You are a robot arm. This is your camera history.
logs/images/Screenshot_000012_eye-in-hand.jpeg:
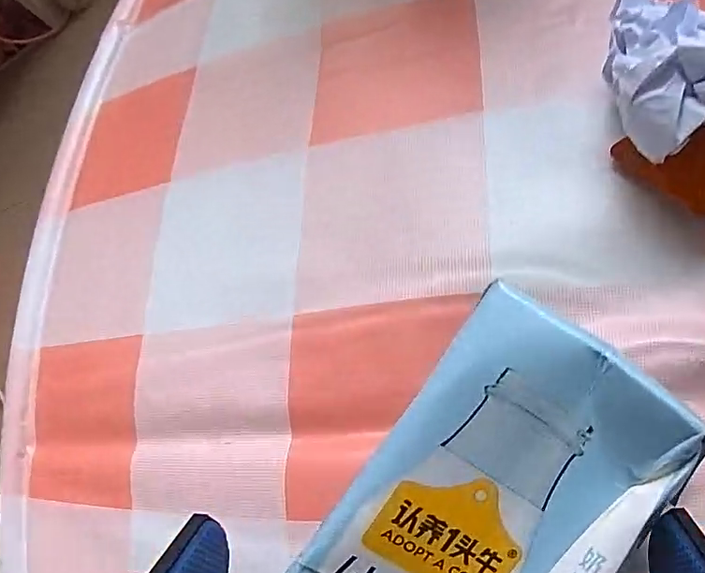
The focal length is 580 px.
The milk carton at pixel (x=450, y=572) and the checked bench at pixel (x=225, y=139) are 6.2 in apart.
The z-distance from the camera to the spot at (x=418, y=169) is 6.3 in.
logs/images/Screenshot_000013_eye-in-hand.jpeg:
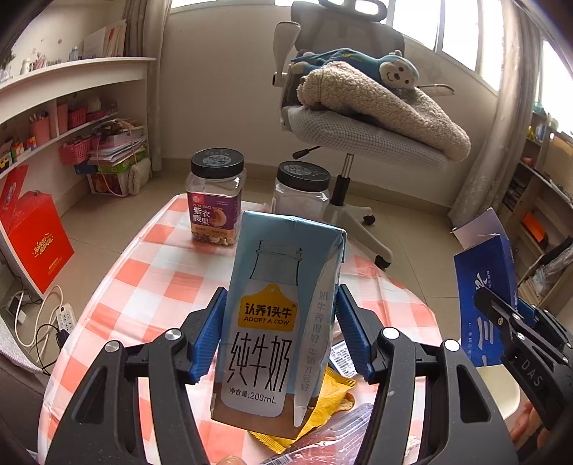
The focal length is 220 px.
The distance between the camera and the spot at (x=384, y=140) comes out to 16.3 in.
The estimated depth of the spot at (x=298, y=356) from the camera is 3.5 in.
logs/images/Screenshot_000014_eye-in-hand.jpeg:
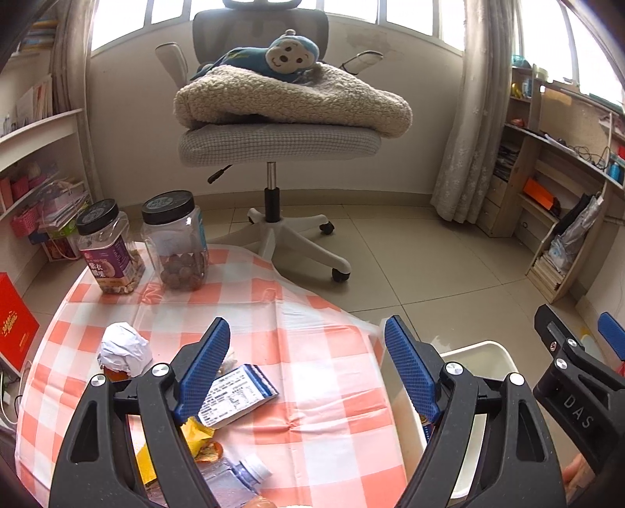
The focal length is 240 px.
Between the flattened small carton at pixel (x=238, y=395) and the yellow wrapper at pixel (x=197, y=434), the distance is 2.8 in.
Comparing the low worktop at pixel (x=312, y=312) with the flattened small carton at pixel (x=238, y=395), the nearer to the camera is the flattened small carton.
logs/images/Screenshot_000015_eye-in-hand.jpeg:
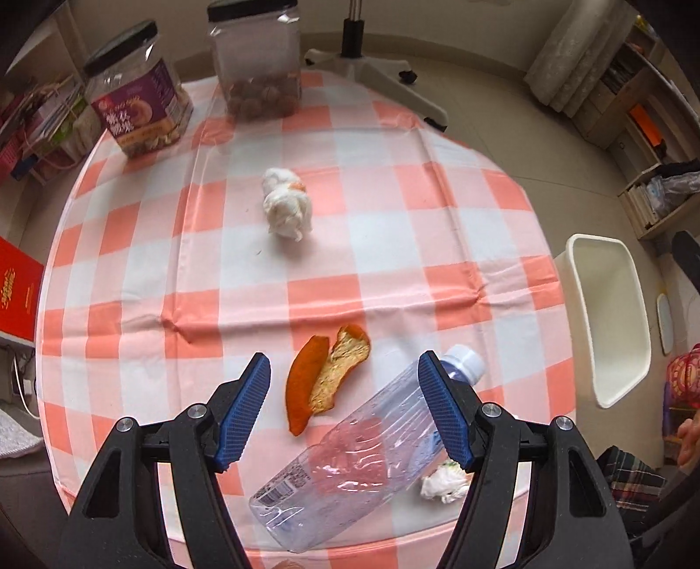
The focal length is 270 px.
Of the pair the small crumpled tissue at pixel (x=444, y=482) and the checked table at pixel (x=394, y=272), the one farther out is the checked table.
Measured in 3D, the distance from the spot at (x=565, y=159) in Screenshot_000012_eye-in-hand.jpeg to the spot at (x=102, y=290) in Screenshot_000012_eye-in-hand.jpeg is 6.3 in.
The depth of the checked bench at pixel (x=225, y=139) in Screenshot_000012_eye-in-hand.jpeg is 7.7 in.
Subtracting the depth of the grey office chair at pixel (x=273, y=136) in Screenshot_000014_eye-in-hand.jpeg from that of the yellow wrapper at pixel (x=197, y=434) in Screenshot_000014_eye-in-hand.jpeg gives -8.4 in.
